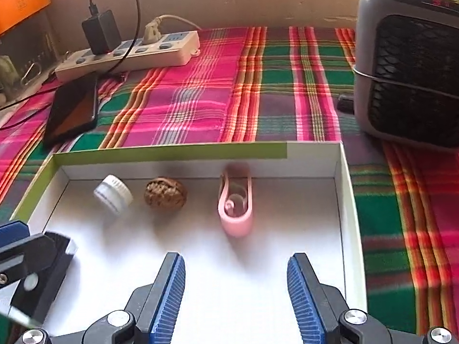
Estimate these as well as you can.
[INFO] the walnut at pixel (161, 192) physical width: 29mm
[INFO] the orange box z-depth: 342mm
